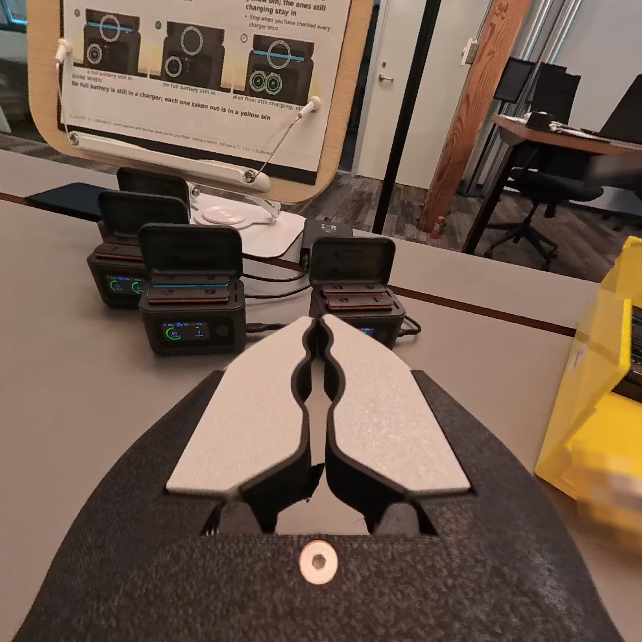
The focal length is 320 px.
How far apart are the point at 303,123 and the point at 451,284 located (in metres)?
0.26

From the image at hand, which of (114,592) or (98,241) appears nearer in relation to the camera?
(114,592)

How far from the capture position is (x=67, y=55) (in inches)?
13.28

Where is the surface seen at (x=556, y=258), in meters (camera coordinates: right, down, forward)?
(1.854, -0.483, 2.541)

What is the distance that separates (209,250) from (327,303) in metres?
0.10

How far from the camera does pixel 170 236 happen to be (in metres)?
0.25

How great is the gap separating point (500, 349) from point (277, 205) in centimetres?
34.8

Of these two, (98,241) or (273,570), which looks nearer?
(273,570)

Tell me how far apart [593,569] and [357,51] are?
41.9 centimetres

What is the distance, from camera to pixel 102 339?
0.27 m

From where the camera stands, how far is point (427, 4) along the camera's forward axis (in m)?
1.10

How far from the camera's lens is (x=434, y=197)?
245.2 centimetres

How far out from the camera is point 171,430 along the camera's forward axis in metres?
0.07

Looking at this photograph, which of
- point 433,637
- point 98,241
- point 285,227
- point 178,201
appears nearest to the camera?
point 433,637

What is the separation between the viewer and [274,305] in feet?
1.10

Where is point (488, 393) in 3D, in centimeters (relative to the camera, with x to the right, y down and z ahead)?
(14.7, 6.4, 27.4)

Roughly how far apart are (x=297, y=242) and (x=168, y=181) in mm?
179

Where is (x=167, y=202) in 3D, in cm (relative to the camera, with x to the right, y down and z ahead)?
(-13.7, -10.5, 29.0)

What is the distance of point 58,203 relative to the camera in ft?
1.50

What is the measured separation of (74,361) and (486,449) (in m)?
0.29

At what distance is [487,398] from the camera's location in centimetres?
27.0

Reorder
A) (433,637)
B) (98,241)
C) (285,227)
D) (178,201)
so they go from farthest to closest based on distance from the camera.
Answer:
1. (285,227)
2. (98,241)
3. (178,201)
4. (433,637)

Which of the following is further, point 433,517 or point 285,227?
point 285,227
